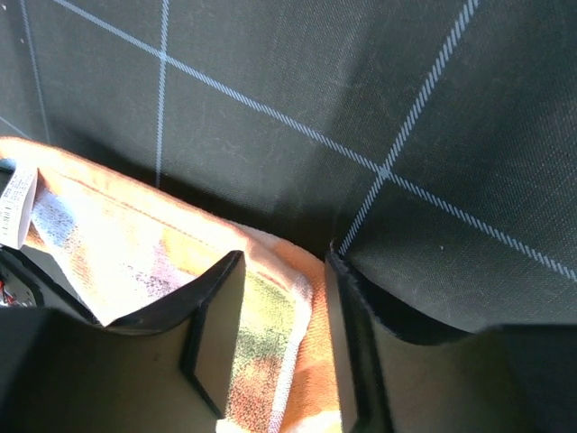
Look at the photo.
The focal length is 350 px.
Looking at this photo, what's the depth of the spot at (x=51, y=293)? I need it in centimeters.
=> 38.8cm
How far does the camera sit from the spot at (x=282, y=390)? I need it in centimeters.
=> 16.9cm
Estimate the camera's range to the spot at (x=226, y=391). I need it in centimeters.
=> 10.9cm
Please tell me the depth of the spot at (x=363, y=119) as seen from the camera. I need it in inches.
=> 4.8in
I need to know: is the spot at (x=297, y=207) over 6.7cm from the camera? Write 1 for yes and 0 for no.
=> 1
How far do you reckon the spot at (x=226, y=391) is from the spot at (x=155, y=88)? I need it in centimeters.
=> 13.6cm
